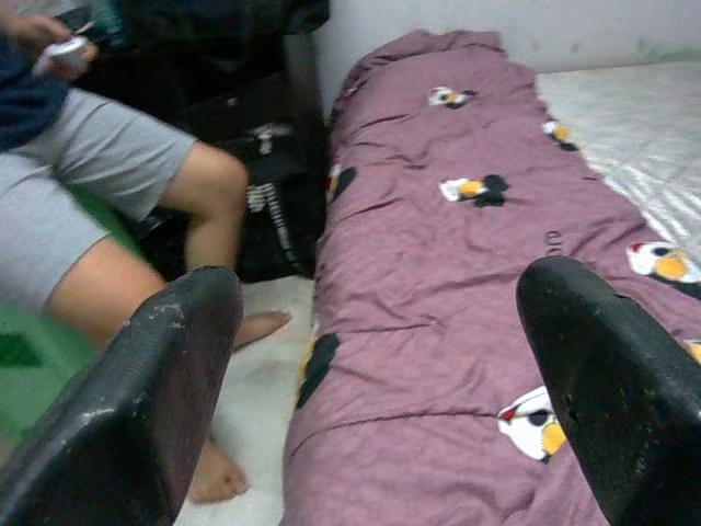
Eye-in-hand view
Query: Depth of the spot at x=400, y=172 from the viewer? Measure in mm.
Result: 874
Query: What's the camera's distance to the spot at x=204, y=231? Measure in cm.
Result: 90.1
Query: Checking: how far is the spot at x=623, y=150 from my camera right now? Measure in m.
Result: 0.906
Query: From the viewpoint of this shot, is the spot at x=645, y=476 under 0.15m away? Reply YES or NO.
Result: YES
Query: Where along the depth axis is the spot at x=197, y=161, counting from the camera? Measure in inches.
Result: 33.3
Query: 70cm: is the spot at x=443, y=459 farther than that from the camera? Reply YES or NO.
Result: NO
